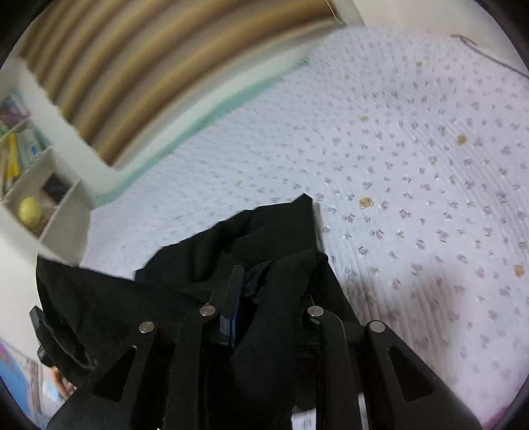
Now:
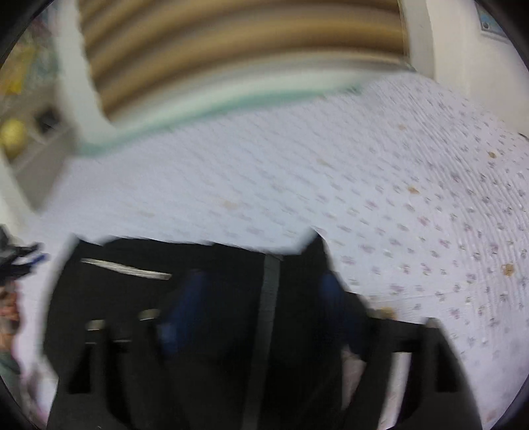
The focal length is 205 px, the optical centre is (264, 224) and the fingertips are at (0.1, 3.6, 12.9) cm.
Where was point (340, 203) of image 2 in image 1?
[315, 149]
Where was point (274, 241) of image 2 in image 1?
[278, 190]
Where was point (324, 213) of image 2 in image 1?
[306, 160]
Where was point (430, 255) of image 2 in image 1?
[391, 157]
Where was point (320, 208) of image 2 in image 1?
[302, 157]
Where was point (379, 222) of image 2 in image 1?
[345, 150]
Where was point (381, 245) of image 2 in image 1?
[350, 163]
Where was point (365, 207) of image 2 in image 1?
[333, 143]
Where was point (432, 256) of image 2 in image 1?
[394, 156]
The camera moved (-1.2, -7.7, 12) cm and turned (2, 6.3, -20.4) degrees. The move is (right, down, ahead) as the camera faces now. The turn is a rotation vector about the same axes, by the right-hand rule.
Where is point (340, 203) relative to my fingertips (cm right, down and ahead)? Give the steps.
In image 1: (315, 149)
Lens distortion: too large to triangulate
Estimated depth ≈ 32.8 cm
Right of the camera ≈ 12.9 cm
Down from the camera ≈ -3.6 cm
Offset = (right, down, depth) − fingertips = (12.9, -3.6, 32.8) − (0.1, 3.6, 12.9) = (12.8, -7.2, 19.9) cm
Between the fingers? no
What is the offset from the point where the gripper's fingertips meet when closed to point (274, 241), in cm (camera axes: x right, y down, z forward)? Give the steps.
In image 1: (278, 190)
Lens distortion: small
Corrected for the turn = (278, 190) rotated by (-2, -6.3, 20.4) degrees = (266, 200)
Shift in y = 200 − 241 = -41 px
Pixels from centre = 200 − 224 = -24 px
Depth = (focal length × move down − pixels from centre × move ahead) ÷ shift = (205 × (-7.7) − (-24) × 12) ÷ (-41) = (-1578.5 − (-288)) ÷ (-41) = -1290.5 ÷ (-41) = 31.5 cm
Right of the camera = (x − centre x) × depth ÷ focal length = (274 − 264) × 31.5 ÷ 205 = 1.5 cm
Down from the camera = (y − centre y) × depth ÷ focal length = (241 − 224) × 31.5 ÷ 205 = 2.6 cm
Offset = (right, down, depth) − fingertips = (1.5, 2.6, 31.5) − (0.1, 3.6, 12.9) = (1.4, -1.0, 18.6) cm
Between the fingers? no
